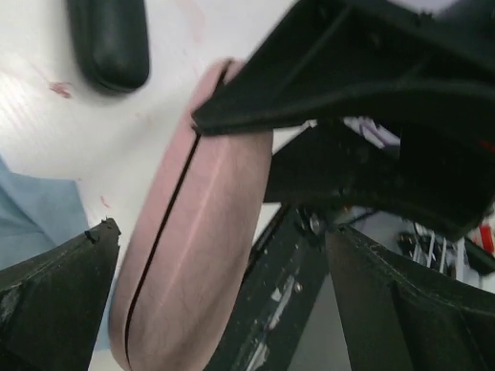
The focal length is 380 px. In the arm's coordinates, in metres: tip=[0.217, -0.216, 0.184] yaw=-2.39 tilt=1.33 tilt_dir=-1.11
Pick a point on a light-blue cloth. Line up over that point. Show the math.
Light-blue cloth: at (25, 214)
Spot straight below the gripper: (219, 233)
Offset right in the image: about -0.022 m
Offset up in the image: about 0.030 m
Image right, in the arm's axes = (cos(yaw), sin(yaw)) = (cos(-2.39), sin(-2.39)) = (-0.731, -0.683)
Image up, in the arm's axes = (-sin(yaw), cos(yaw)) = (0.683, -0.731)
Move = offset right * image right + offset up * image up = -0.022 * (-0.731, -0.683) + 0.030 * (0.683, -0.731) = (0.037, -0.007) m
Target = tip + move = (0.217, -0.216) + (0.037, -0.007) = (0.254, -0.223) m
Distance to move = sqrt(0.037^2 + (-0.007)^2) = 0.038 m
Lined up before moving (within 0.02 m)? 0.038 >= 0.02, so no
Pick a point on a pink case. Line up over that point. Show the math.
Pink case: at (184, 264)
Spot straight below the gripper: (219, 233)
Offset right in the image: about -0.014 m
Offset up in the image: about -0.014 m
Image right, in the arm's axes = (cos(yaw), sin(yaw)) = (cos(-2.39), sin(-2.39)) = (-0.731, -0.683)
Image up, in the arm's axes = (-sin(yaw), cos(yaw)) = (0.683, -0.731)
Move = offset right * image right + offset up * image up = -0.014 * (-0.731, -0.683) + (-0.014) * (0.683, -0.731) = (0.001, 0.020) m
Target = tip + move = (0.217, -0.216) + (0.001, 0.020) = (0.218, -0.196) m
Distance to move = sqrt(0.001^2 + 0.020^2) = 0.02002 m
Lined up before moving (within 0.02 m)? 0.02002 >= 0.02, so no
